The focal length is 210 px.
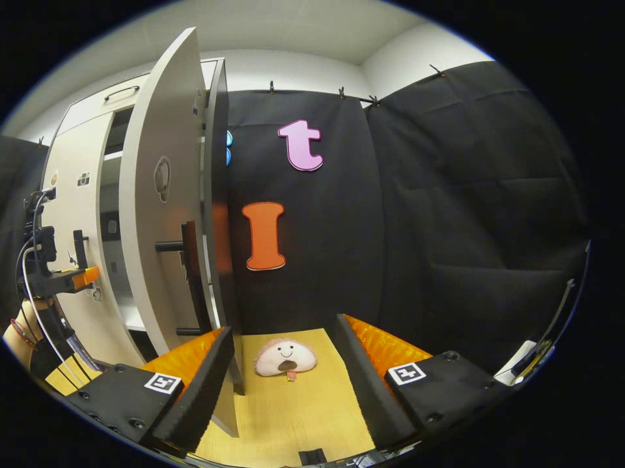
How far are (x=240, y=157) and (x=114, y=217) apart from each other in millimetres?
530

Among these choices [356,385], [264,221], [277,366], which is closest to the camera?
[356,385]

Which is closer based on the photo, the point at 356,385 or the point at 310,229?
the point at 356,385

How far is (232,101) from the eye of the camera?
65.7 centimetres

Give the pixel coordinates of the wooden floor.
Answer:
[309, 407]

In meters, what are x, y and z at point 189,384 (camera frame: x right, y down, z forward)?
(-0.051, 0.078, 0.057)

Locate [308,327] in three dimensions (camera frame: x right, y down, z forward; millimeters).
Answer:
(-5, 484, 861)

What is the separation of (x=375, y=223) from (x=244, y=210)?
0.550m

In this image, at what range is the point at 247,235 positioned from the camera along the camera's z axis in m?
0.737

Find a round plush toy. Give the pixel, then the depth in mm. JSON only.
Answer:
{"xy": [286, 357], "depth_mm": 567}

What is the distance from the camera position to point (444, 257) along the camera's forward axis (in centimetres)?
69.1

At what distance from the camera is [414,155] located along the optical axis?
2.417 feet

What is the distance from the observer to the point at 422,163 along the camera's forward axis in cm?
71.4

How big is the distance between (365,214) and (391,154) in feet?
1.119

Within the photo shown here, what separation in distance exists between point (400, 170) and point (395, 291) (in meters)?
0.622

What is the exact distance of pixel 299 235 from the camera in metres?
0.803

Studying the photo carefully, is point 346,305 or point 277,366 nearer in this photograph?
point 277,366

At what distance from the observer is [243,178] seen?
0.714 m

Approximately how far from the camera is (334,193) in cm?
82.7
